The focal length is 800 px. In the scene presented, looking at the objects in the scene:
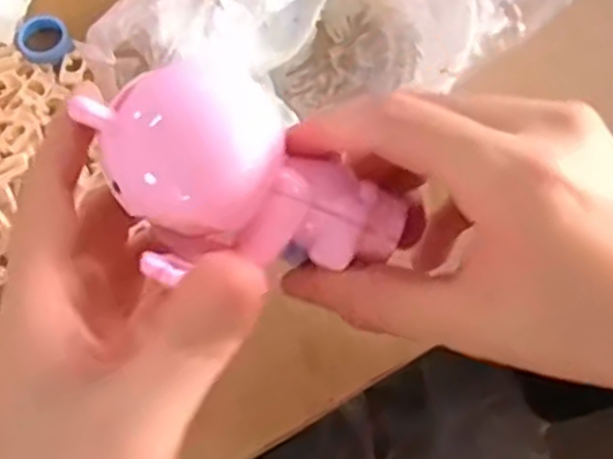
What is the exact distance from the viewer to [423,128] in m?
0.220

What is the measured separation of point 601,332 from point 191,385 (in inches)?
4.38

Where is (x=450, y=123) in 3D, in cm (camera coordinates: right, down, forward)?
(3.8, -2.9, 21.8)

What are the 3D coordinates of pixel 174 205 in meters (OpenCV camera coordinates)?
(-0.039, -0.007, 0.233)

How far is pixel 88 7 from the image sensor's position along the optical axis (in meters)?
0.415

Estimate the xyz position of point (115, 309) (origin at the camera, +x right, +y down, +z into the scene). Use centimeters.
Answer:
(-6.1, 2.5, 25.4)

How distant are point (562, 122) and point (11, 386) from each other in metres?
0.164

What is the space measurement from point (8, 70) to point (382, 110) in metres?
0.240

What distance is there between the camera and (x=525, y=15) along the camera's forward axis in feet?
1.276

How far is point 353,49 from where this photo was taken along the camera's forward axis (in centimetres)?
41.1

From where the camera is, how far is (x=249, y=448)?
0.354 m

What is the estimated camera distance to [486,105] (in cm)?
23.1

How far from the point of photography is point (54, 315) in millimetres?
219

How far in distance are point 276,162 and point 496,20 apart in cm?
20.7

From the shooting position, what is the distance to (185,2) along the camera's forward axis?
1.230 feet

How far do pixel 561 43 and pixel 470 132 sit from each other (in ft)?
0.844

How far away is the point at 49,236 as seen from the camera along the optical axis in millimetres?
228
